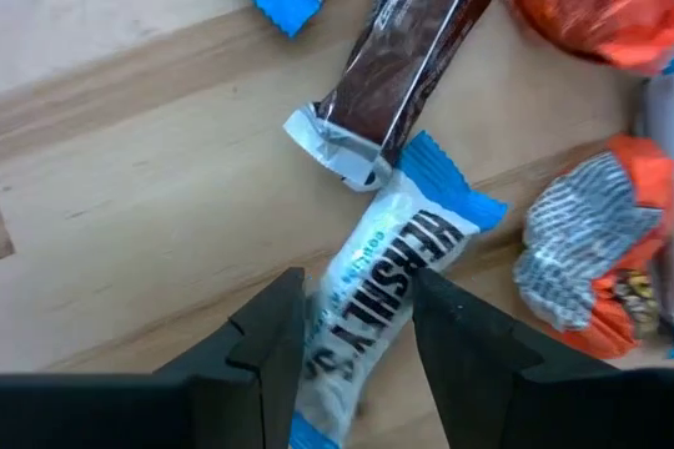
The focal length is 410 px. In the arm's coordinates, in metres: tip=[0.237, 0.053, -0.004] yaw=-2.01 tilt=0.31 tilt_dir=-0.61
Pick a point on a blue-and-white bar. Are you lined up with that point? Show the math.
Blue-and-white bar: at (385, 277)
Spot straight below the gripper: (368, 290)
Offset right in the image ≈ 0.004 m
Offset up in the image ≈ 0.004 m
Image right, in the arm's axes = (cos(yaw), sin(yaw)) = (cos(-2.01), sin(-2.01)) = (-0.425, -0.905)
Image up, in the arm's axes = (-sin(yaw), cos(yaw)) = (0.905, -0.425)
Move = offset right × image right + offset up × image up = 0.004 × (-0.425, -0.905) + 0.004 × (0.905, -0.425) = (0.002, -0.005) m
Target = tip + move = (0.237, 0.053) + (0.002, -0.005) = (0.239, 0.048) m
Length of the move = √(0.002² + (-0.005)²) = 0.005 m
Lined up (within 0.02 m)? 0.005 < 0.02, so yes
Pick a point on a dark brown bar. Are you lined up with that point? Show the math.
Dark brown bar: at (401, 62)
Spot straight below the gripper: (368, 290)
Offset right in the image ≈ 0.008 m
Offset up in the image ≈ 0.059 m
Image right, in the arm's axes = (cos(yaw), sin(yaw)) = (cos(-2.01), sin(-2.01)) = (-0.425, -0.905)
Image up, in the arm's axes = (-sin(yaw), cos(yaw)) = (0.905, -0.425)
Move = offset right × image right + offset up × image up = 0.008 × (-0.425, -0.905) + 0.059 × (0.905, -0.425) = (0.050, -0.032) m
Target = tip + move = (0.237, 0.053) + (0.050, -0.032) = (0.287, 0.021) m
Length of the move = √(0.050² + (-0.032)²) = 0.059 m
Lined up (within 0.02 m)? 0.059 ≥ 0.02, so no
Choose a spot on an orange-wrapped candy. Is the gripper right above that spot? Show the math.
Orange-wrapped candy: at (594, 256)
Spot straight below the gripper: (368, 290)
Offset right in the image ≈ 0.058 m
Offset up in the image ≈ 0.010 m
Image right, in the arm's axes = (cos(yaw), sin(yaw)) = (cos(-2.01), sin(-2.01)) = (-0.425, -0.905)
Image up, in the arm's axes = (-sin(yaw), cos(yaw)) = (0.905, -0.425)
Move = offset right × image right + offset up × image up = 0.058 × (-0.425, -0.905) + 0.010 × (0.905, -0.425) = (-0.016, -0.057) m
Target = tip + move = (0.237, 0.053) + (-0.016, -0.057) = (0.221, -0.004) m
Length of the move = √((-0.016)² + (-0.057)²) = 0.059 m
Lined up (within 0.02 m)? 0.059 ≥ 0.02, so no
